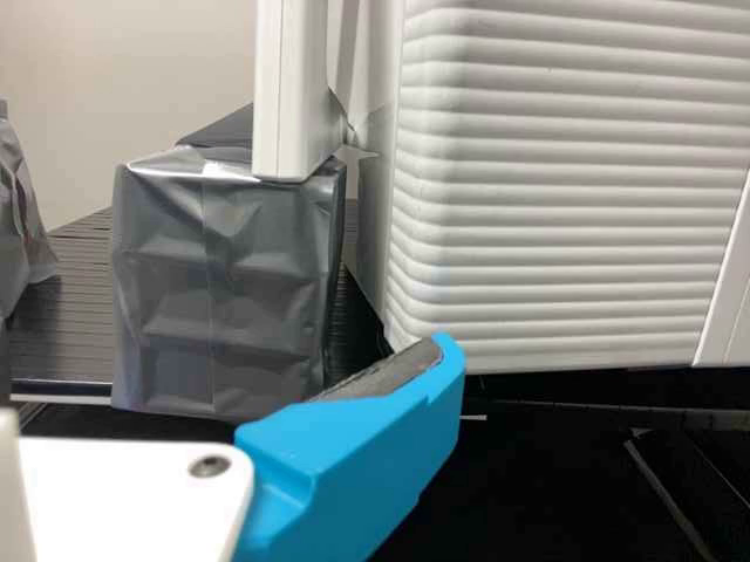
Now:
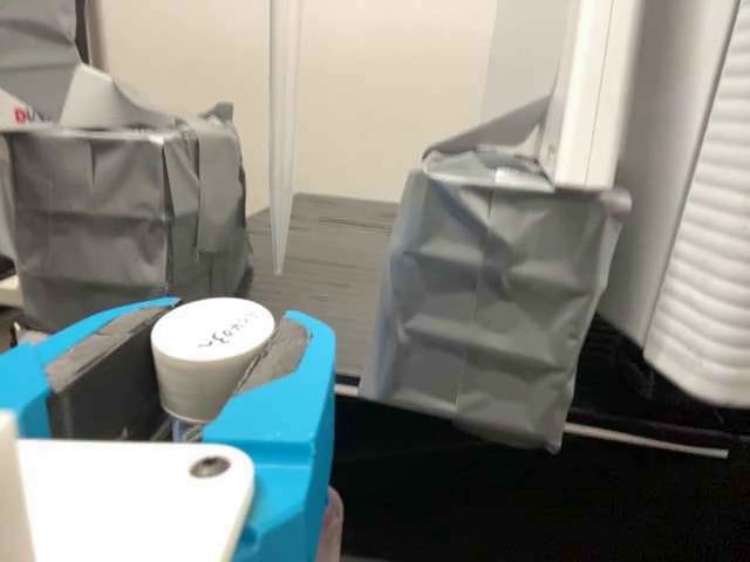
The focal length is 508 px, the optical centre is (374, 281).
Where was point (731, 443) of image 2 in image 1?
[485, 406]
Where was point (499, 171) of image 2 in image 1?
[209, 163]
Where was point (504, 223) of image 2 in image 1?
[219, 216]
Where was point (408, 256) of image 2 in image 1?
[131, 257]
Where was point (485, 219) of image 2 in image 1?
[199, 214]
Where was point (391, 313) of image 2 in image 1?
[127, 317]
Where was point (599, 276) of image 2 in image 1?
[321, 264]
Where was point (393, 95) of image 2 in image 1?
[242, 84]
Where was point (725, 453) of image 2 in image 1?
[485, 417]
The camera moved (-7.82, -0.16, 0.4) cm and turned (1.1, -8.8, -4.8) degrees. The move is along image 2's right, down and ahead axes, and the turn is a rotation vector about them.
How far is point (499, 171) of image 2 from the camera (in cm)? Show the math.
Match in image 1: (209, 163)
Lens distortion: small
With the camera's turn undone = (209, 163) rotated by (-1.1, 8.8, 4.8) degrees = (302, 168)
Disparity in x = 302 - 499 = -197 px
Pixels from centre = 302 - 374 = -72 px
Depth = (focal length · move right - pixels from centre · move ahead) / disparity = (508 · (-7.82) - (-72) · 0.4) / (-197) = (-3972.56 - (-28.8)) / (-197) = -3943.76 / (-197) = 20.0 cm
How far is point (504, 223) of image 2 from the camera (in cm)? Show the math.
Match in image 1: (219, 216)
Lens distortion: small
With the camera's turn undone = (219, 216) rotated by (-1.1, 8.8, 4.8) degrees = (307, 219)
Disparity in x = 307 - 504 = -197 px
Pixels from centre = 307 - 374 = -67 px
Depth = (focal length · move right - pixels from centre · move ahead) / disparity = (508 · (-7.82) - (-67) · 0.4) / (-197) = (-3972.56 - (-26.8)) / (-197) = -3945.76 / (-197) = 20.0 cm
